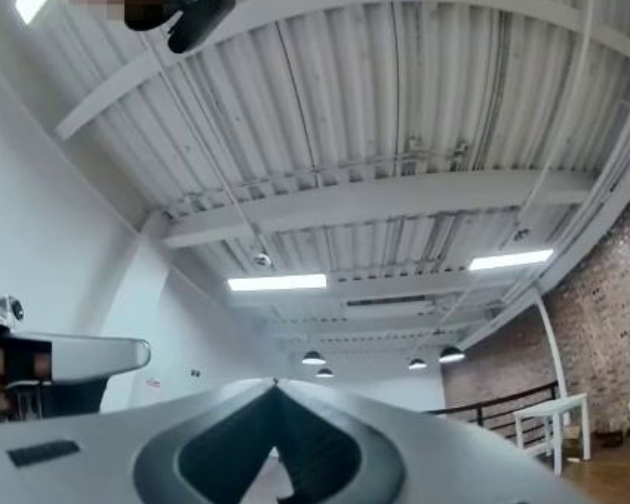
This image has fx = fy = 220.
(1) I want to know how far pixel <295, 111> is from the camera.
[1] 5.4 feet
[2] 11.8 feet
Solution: [1]
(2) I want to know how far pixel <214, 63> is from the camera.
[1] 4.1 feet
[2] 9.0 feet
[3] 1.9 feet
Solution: [1]
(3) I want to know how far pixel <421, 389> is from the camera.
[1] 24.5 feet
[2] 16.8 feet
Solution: [2]
